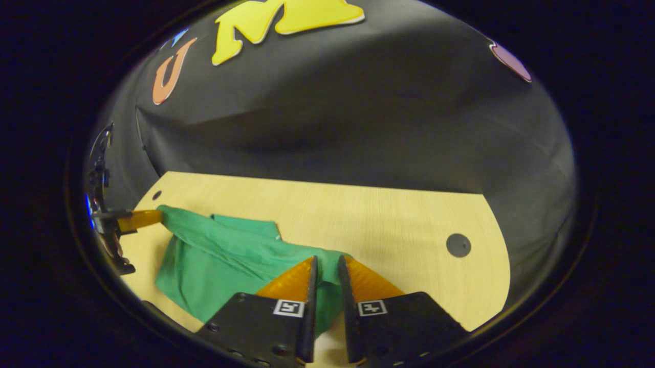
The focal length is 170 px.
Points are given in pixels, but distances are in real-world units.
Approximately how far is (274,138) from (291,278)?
0.308 metres

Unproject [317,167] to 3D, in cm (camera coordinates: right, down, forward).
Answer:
(-2.6, -5.3, 35.6)

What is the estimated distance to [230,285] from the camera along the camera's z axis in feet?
0.502

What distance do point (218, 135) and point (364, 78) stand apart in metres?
0.377

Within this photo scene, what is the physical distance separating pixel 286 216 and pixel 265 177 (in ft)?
0.648

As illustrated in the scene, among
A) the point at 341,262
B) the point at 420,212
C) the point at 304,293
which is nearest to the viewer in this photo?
the point at 304,293

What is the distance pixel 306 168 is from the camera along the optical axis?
14.34 inches

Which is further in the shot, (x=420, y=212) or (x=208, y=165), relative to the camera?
(x=208, y=165)

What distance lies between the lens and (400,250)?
0.210m

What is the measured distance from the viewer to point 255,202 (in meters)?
0.310

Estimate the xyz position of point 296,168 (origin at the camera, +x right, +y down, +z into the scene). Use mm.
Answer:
(-76, -55, 372)

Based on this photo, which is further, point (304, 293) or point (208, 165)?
point (208, 165)

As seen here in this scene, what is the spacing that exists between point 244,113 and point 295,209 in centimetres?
25.2

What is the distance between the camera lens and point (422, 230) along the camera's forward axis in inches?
9.23

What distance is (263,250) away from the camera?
0.201 m

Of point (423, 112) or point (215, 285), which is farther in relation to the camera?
point (423, 112)

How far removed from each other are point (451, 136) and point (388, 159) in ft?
0.451

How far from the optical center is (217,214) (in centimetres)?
27.6

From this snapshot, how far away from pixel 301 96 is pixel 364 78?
110 mm

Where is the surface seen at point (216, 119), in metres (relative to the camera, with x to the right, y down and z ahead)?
(-0.277, -0.194, 0.298)

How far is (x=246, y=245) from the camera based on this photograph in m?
0.204

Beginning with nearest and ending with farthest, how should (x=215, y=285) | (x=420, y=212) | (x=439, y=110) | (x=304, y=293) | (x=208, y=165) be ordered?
(x=304, y=293) → (x=215, y=285) → (x=439, y=110) → (x=420, y=212) → (x=208, y=165)

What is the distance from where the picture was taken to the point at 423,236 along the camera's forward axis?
22.3cm
